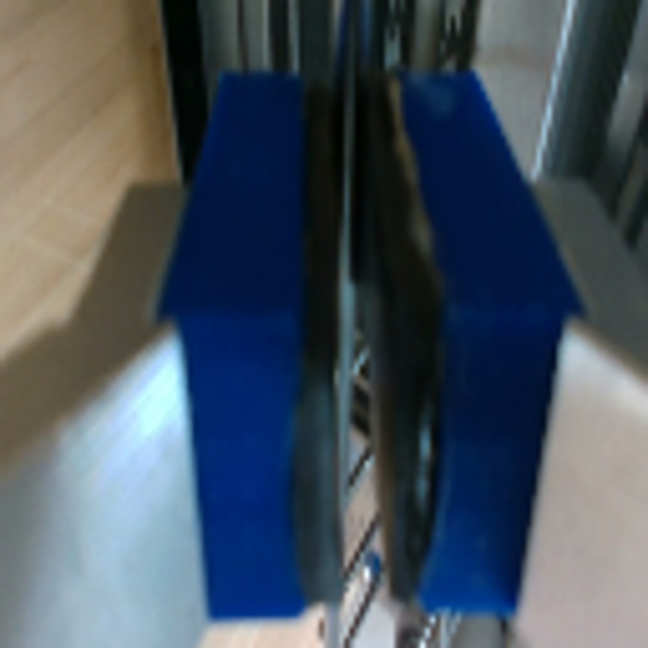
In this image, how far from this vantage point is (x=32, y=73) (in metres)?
0.160

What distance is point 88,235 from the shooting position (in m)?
0.179

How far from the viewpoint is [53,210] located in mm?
170

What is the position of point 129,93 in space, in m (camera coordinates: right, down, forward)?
(-0.057, -0.049, 0.182)

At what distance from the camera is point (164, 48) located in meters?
0.172

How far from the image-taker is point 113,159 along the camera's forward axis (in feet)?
0.597

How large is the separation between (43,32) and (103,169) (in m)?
0.031

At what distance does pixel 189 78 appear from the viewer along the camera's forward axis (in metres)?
0.180

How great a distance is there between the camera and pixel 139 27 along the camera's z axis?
0.591 ft

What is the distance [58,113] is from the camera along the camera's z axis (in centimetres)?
16.7

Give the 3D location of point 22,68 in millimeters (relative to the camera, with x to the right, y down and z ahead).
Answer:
(-76, -48, 158)

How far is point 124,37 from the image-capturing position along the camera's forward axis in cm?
17.7

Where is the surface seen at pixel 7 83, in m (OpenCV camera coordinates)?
(-0.079, -0.044, 0.156)
